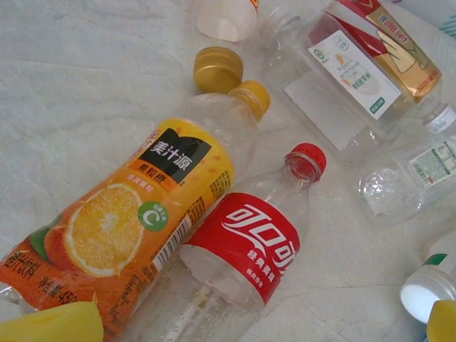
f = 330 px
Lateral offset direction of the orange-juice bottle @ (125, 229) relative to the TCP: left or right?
Left.
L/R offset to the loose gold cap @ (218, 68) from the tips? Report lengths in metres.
0.03 metres to the left.
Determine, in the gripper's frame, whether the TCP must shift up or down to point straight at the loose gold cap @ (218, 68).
Up.
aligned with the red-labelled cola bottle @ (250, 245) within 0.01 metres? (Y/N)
N.
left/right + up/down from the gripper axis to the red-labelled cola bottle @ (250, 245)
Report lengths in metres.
0.01 metres to the left, 0.03 metres down.
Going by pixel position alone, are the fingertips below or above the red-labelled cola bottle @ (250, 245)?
Below.
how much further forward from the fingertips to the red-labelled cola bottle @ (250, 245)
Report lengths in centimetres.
Approximately 8 centimetres.
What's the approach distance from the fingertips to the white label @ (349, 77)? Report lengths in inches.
Approximately 10 inches.
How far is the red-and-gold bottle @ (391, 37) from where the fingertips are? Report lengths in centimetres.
Approximately 33 centimetres.
